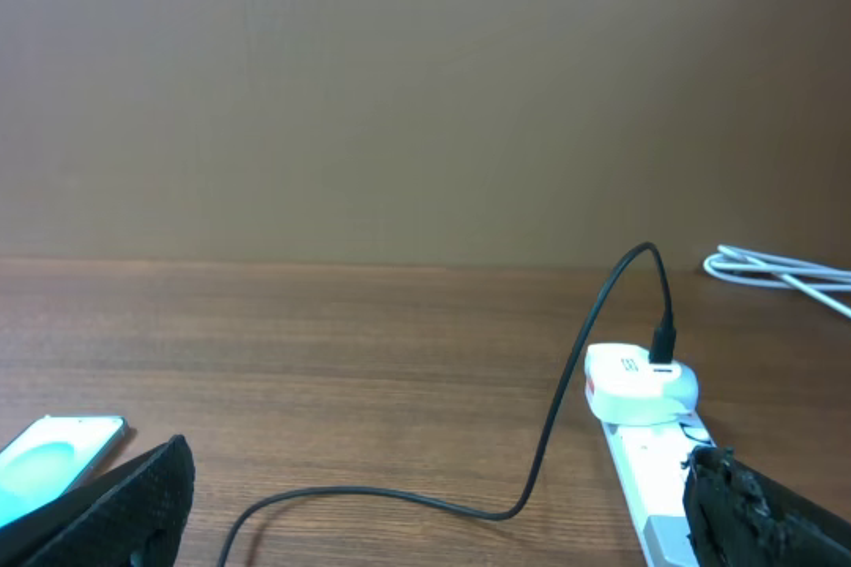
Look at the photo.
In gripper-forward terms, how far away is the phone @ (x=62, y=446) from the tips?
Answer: Close to 19.1 centimetres.
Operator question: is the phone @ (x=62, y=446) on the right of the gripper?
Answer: no
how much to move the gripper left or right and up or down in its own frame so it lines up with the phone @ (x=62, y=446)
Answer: Move 25.7 centimetres left and 17.2 centimetres down.
